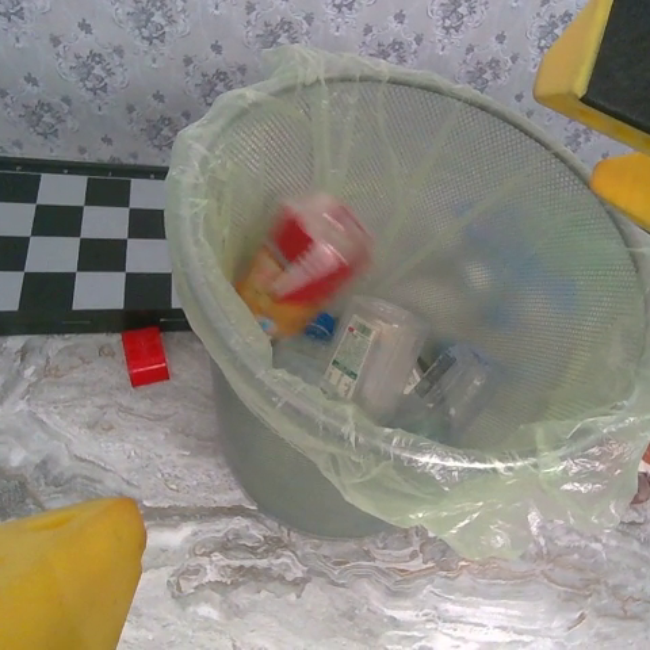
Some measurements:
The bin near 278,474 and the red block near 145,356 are 162 mm apart.
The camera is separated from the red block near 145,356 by 471 mm.
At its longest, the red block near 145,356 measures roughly 51 mm.
